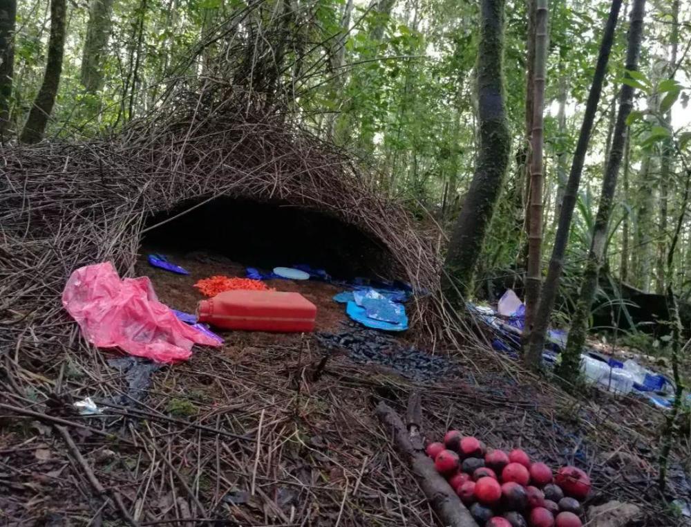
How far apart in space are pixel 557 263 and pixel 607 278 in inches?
126

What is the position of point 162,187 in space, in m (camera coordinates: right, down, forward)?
(-1.51, -0.63, 4.33)

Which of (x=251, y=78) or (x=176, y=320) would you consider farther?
(x=251, y=78)

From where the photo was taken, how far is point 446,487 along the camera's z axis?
7.30ft

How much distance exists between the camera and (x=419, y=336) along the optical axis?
4043 millimetres

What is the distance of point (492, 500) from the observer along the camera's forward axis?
7.02 ft

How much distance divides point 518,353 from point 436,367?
0.93 metres

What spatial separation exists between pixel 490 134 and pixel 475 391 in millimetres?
1933

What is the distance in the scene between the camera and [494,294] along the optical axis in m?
6.82

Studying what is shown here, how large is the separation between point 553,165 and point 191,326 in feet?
22.2

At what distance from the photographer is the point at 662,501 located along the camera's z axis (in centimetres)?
246

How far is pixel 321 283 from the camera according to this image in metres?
5.27

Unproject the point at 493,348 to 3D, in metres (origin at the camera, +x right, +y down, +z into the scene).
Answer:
(1.17, 0.67, 4.16)

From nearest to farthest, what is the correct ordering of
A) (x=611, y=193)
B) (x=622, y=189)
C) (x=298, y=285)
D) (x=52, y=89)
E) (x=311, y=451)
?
(x=311, y=451) → (x=611, y=193) → (x=298, y=285) → (x=52, y=89) → (x=622, y=189)

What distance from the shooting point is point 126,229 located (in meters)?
3.81

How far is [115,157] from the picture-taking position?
457 cm

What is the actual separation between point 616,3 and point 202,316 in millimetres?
3321

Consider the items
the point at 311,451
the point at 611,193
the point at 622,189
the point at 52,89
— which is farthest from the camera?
the point at 622,189

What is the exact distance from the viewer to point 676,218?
3.29 metres

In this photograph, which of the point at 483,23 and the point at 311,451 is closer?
the point at 311,451

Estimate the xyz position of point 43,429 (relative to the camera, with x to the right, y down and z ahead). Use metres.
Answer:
(-1.15, 0.63, 2.01)

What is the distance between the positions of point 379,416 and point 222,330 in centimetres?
132

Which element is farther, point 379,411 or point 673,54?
point 673,54
